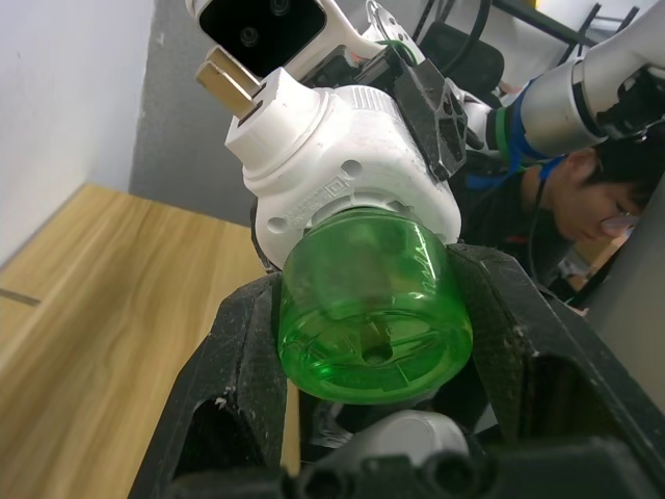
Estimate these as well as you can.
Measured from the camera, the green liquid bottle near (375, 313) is 8.1 centimeters away.
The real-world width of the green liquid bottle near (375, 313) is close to 3.9 centimeters.
